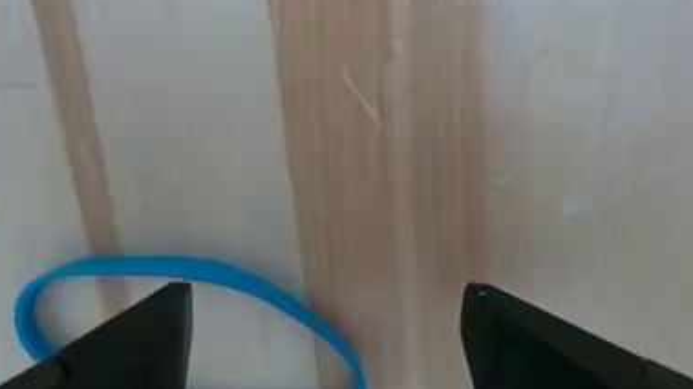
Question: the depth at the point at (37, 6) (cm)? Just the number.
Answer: 10.4

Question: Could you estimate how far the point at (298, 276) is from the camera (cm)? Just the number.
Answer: 12.0

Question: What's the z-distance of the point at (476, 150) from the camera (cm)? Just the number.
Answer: 11.3

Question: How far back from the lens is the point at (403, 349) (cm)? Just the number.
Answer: 12.4

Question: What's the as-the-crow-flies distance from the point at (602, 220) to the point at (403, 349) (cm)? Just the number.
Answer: 4.6

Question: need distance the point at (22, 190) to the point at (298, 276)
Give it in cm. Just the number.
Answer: 5.9

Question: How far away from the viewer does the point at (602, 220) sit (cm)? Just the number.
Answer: 11.7

